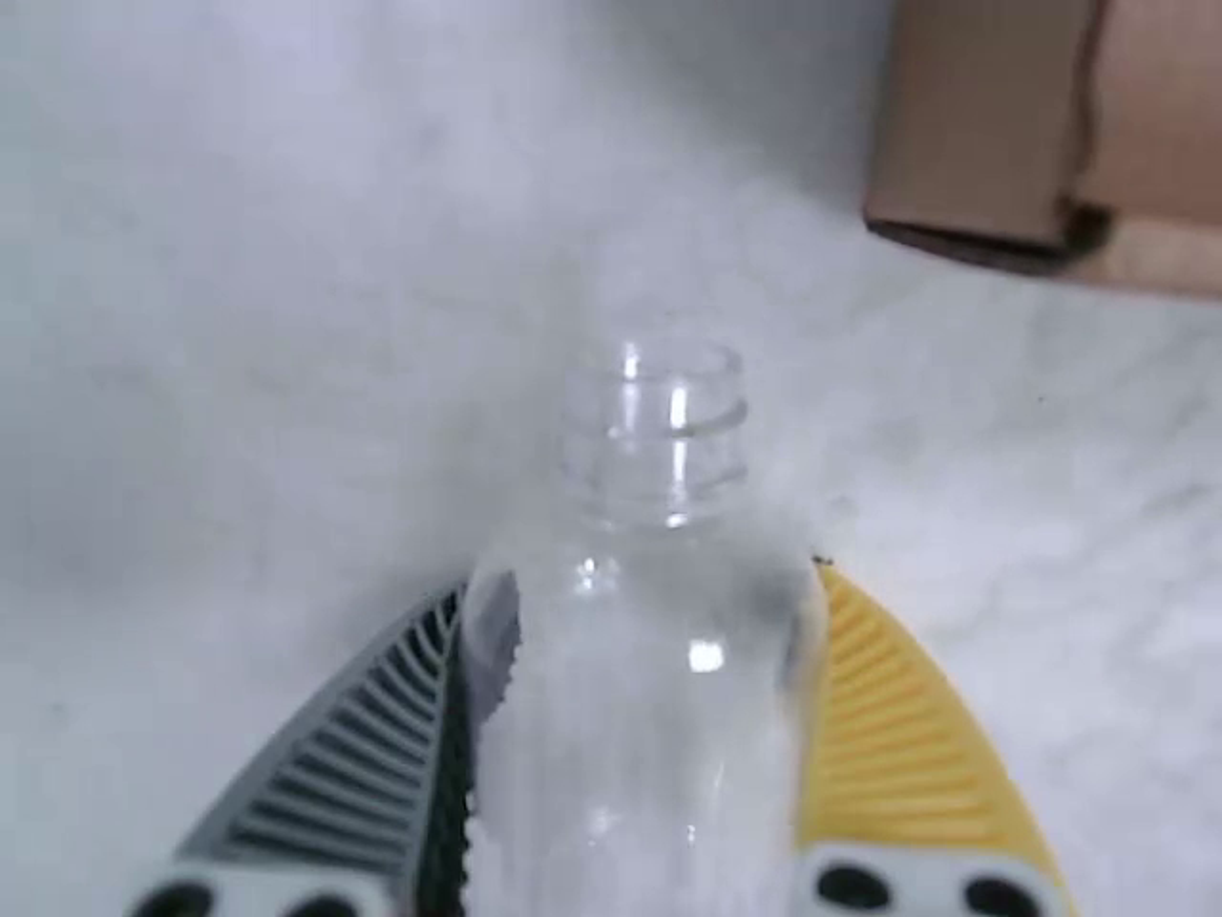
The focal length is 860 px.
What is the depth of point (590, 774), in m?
0.126
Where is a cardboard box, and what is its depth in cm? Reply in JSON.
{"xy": [1051, 128], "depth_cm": 5.9}
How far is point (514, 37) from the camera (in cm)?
10.5
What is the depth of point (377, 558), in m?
0.125
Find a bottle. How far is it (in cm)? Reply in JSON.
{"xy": [642, 629], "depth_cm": 12.7}
